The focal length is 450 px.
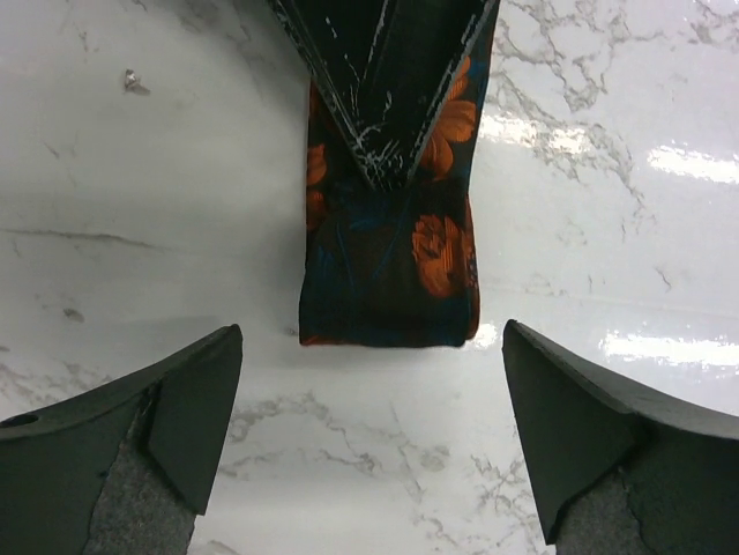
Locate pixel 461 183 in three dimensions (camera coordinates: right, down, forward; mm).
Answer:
(30, -33, 158)

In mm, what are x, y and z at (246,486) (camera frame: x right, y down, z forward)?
(-54, 86, 188)

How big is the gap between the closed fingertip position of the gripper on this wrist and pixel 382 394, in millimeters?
50

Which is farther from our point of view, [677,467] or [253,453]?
[253,453]

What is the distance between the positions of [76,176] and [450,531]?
212 millimetres

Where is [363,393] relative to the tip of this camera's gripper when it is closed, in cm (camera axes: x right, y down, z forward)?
(-0.4, 2.8, 3.8)

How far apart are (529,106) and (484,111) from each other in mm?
18

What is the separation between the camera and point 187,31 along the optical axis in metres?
0.151

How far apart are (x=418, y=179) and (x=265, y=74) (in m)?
0.065

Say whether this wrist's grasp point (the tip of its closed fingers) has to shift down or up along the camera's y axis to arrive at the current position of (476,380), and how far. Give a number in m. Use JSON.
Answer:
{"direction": "down", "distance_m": 0.025}

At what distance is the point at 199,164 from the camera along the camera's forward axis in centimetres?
16.0

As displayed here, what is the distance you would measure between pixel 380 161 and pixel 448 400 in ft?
0.348

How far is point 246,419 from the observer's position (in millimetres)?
182

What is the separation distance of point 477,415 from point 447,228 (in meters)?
0.094

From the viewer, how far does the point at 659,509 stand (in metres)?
0.068

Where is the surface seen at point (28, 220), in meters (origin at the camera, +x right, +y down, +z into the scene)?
(-0.120, -0.021, 0.155)

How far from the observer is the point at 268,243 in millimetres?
169

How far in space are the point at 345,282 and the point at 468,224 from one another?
0.149 feet

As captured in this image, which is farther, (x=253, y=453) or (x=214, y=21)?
(x=253, y=453)

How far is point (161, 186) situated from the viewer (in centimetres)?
16.0

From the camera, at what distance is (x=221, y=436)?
0.131 m

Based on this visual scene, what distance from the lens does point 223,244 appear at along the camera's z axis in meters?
0.167

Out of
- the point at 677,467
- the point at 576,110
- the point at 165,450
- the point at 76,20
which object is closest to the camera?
the point at 677,467

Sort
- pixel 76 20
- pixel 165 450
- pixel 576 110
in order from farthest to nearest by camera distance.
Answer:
1. pixel 576 110
2. pixel 76 20
3. pixel 165 450

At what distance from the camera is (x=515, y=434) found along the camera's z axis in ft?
0.667

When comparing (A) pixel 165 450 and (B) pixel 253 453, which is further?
(B) pixel 253 453

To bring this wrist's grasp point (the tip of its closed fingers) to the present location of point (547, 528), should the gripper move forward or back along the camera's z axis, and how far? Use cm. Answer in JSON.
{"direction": "back", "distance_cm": 3.8}
